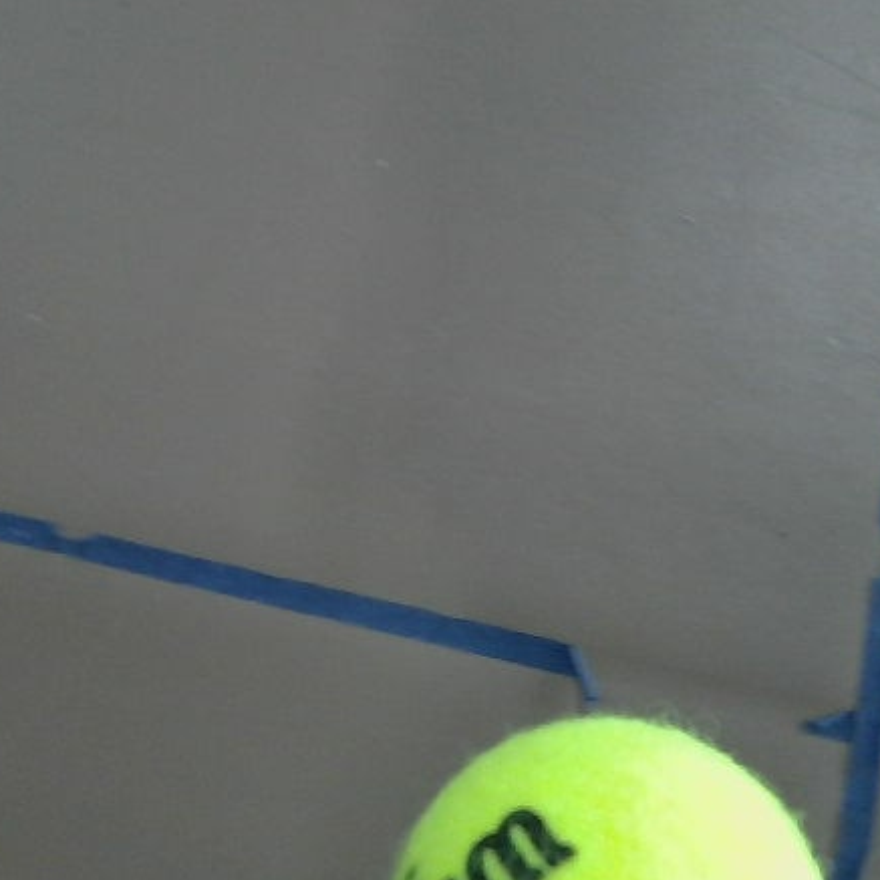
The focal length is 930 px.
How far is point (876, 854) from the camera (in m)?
0.27
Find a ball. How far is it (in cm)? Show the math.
Position in the image: (595, 814)
Edge pixels: (421, 815), (792, 815)
Span in pixels = 792 − 421 = 371 px
True span ≈ 5.7 cm
Distance = focal length × true span ÷ span in pixels = 930 × 5.7 ÷ 371 = 14.3 cm
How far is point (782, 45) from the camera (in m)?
0.33
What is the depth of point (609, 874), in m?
0.12
